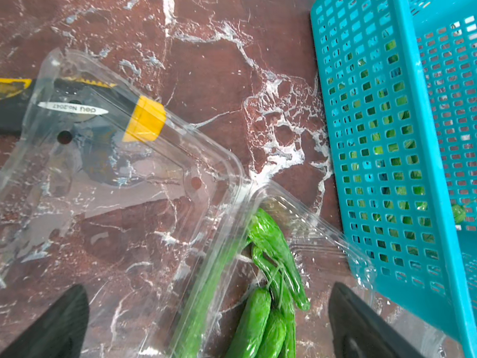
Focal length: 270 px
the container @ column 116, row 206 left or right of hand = left
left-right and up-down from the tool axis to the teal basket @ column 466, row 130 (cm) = 33.7 to the right, then 5.3 down
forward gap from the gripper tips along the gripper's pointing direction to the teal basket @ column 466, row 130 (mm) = 253
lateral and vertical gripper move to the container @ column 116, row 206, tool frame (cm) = 6.1 to the left, then 2.9 down
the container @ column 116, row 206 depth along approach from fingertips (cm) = 8.2
